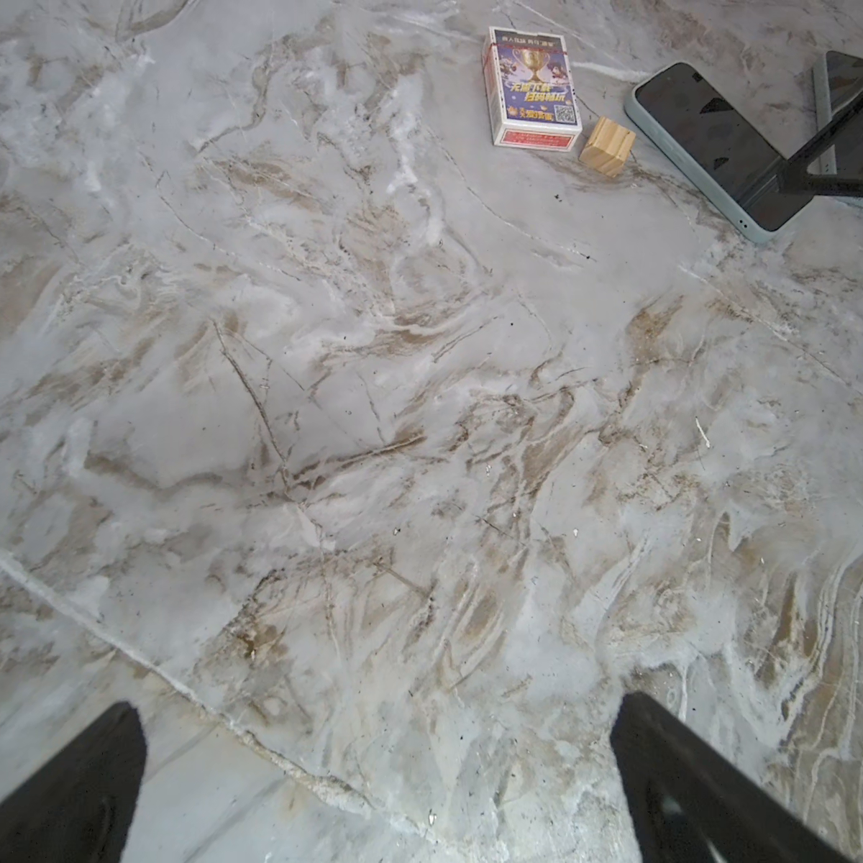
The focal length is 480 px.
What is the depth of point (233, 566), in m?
0.248
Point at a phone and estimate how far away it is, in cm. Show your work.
Location: (681, 112)
Opposite edges: (649, 79), (788, 221)
Apparent size = sqrt((788 - 649)^2 + (221 - 79)^2) = 199 px
Physical size ≈ 14.6 cm
Distance = focal length * physical size / apparent size = 480 * 14.6 / 199 = 35.2 cm
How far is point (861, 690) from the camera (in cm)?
27.1
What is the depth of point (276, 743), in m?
0.228
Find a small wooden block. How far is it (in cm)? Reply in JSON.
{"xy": [604, 154], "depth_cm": 34.8}
